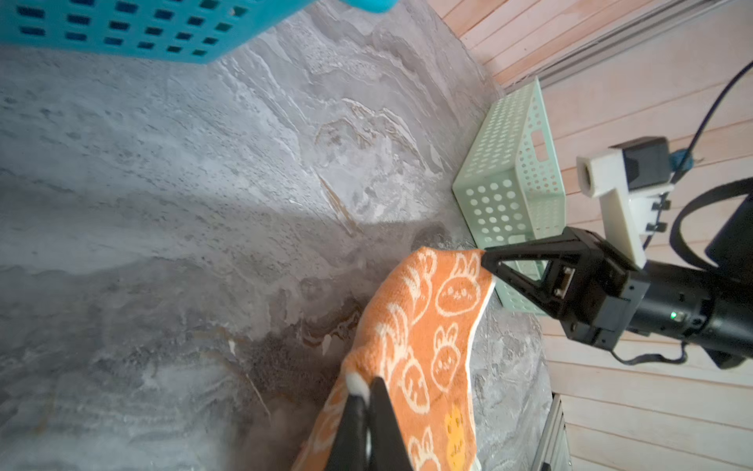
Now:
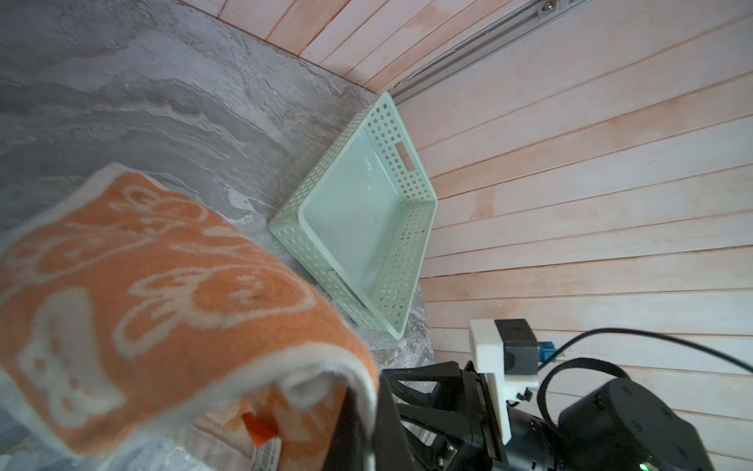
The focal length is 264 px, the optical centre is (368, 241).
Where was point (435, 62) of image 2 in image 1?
[571, 55]
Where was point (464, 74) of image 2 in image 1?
[603, 66]
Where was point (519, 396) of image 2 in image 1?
moved
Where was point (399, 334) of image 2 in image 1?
hidden
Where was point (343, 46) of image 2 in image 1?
[498, 32]
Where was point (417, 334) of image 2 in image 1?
[536, 334]
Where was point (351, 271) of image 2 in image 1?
hidden
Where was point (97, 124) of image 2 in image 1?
[368, 63]
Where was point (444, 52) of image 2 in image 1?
[585, 43]
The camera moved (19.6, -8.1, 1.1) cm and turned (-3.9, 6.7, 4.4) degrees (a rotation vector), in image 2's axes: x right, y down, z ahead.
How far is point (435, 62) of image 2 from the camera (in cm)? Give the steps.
Same point in image 1: (571, 55)
Lens distortion: small, but non-square pixels can throw off triangulation
Depth: about 58.4 cm
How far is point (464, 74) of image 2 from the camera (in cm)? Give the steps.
Same point in image 1: (603, 66)
Lens distortion: small, but non-square pixels can throw off triangulation
Depth: about 58.3 cm
